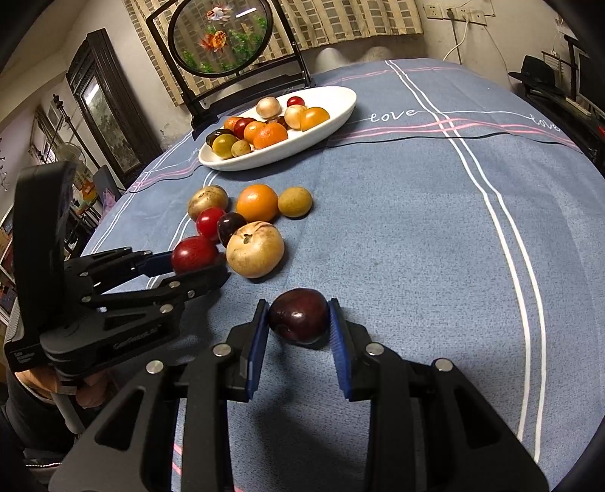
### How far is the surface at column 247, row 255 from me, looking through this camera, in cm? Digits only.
14.6

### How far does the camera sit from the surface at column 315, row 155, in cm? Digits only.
24.6

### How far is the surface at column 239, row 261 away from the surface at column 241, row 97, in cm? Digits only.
58.3

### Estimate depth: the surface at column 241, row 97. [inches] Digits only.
20.9

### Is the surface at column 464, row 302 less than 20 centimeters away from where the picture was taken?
Yes

